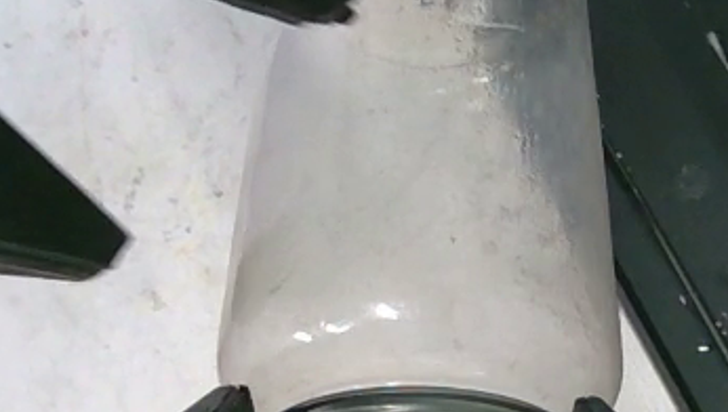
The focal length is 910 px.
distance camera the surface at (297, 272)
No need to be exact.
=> Approx. 0.15 m.
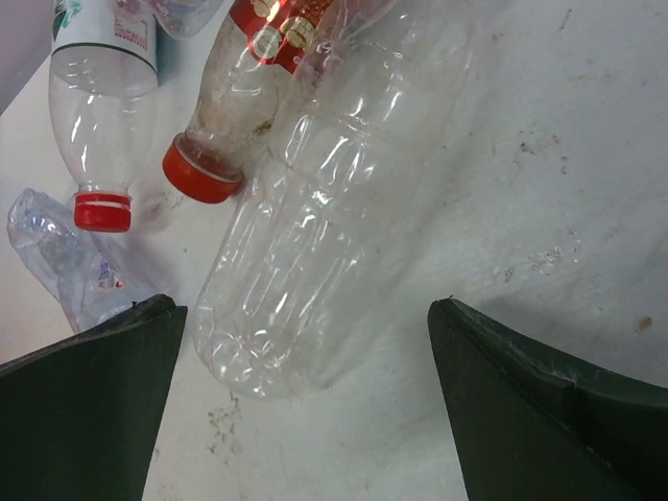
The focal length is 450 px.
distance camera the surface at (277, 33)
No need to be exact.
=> Approx. 0.19 m.
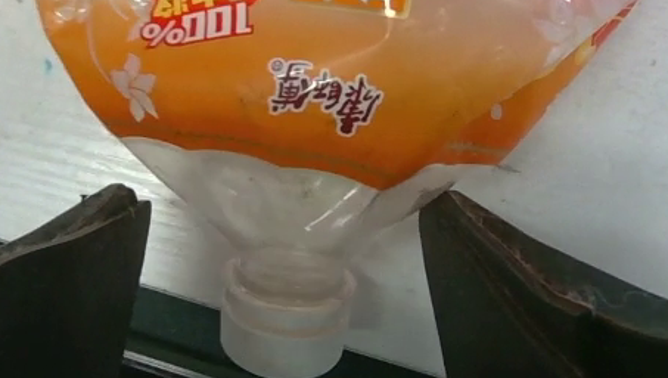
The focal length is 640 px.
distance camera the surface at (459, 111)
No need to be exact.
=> Approx. 0.11 m.
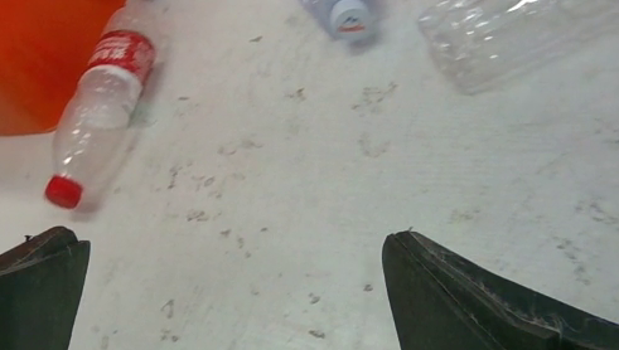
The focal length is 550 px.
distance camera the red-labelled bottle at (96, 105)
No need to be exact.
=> Approx. 0.50 m.
